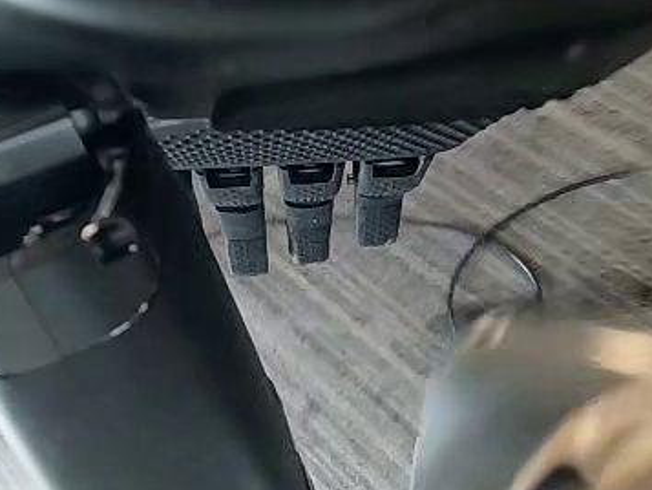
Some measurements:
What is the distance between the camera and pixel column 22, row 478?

86.4 cm

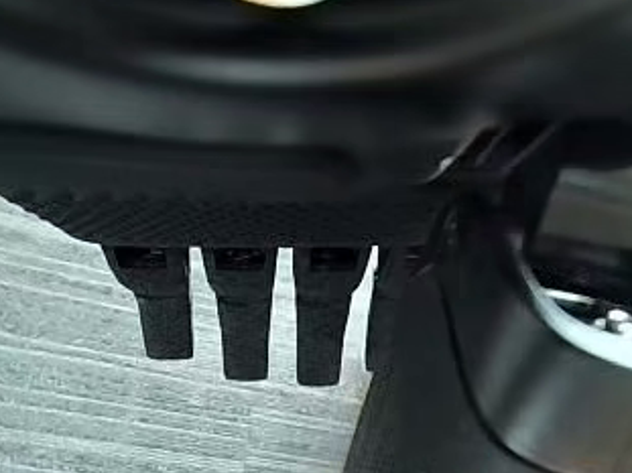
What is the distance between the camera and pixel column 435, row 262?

6.7 cm

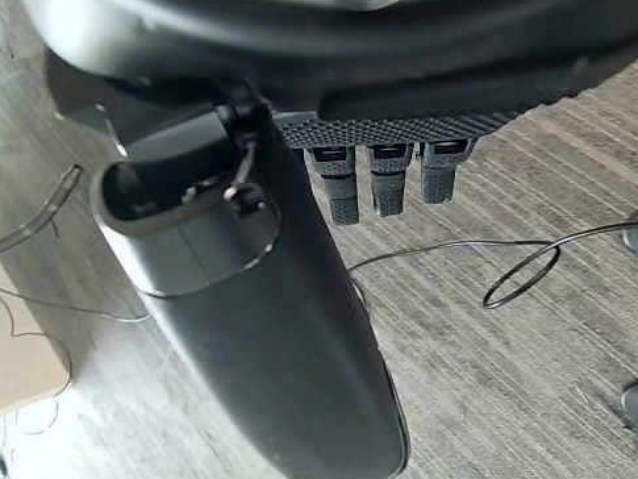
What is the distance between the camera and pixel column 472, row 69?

5.6 cm

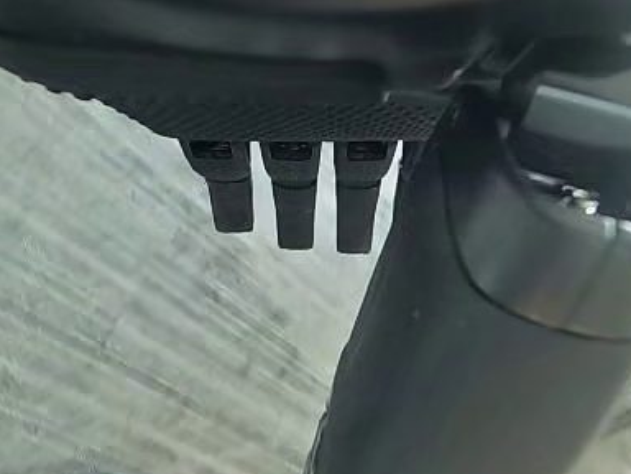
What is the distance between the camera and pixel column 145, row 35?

5.5 cm

